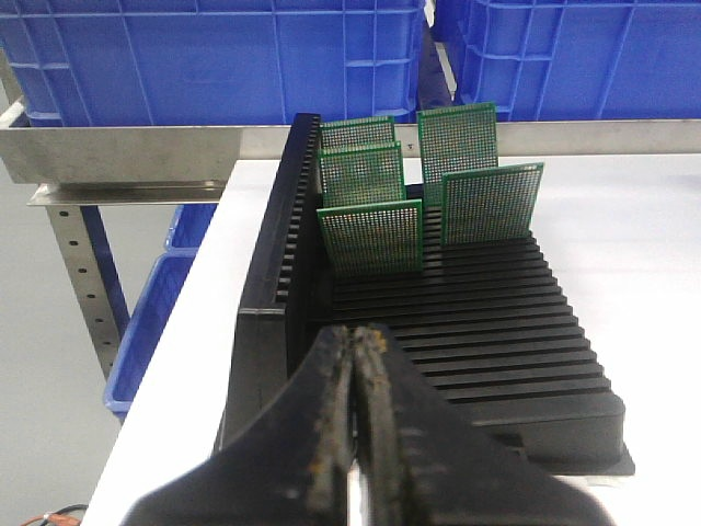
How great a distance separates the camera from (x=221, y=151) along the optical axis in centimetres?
58.7

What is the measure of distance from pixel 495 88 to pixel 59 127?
454 millimetres

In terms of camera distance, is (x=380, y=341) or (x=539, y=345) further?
(x=539, y=345)

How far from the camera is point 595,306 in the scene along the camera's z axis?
0.370 metres

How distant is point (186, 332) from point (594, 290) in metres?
0.285

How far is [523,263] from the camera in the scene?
36.0 cm

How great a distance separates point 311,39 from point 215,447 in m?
0.381

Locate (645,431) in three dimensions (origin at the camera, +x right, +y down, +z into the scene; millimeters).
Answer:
(155, 101, 285)

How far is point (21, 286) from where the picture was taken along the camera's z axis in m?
1.652

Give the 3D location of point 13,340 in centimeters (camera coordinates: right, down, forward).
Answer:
(-90.8, 27.3, 145.6)

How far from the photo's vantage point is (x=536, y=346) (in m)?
0.294

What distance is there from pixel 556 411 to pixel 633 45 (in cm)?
41.7

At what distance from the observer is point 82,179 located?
60.5cm

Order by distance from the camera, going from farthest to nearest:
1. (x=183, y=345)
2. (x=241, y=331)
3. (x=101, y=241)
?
(x=101, y=241), (x=183, y=345), (x=241, y=331)

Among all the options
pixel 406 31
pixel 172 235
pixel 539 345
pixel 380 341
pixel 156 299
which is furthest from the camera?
pixel 172 235

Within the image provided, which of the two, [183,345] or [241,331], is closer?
[241,331]

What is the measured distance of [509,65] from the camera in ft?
1.757

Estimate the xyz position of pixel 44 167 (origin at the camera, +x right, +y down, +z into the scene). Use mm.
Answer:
(-336, -78, 592)

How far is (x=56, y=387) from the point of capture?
4.267 feet

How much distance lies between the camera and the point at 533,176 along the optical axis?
33.8 centimetres

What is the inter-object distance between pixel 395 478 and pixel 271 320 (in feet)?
0.539

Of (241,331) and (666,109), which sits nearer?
(241,331)

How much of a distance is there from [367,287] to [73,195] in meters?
0.442
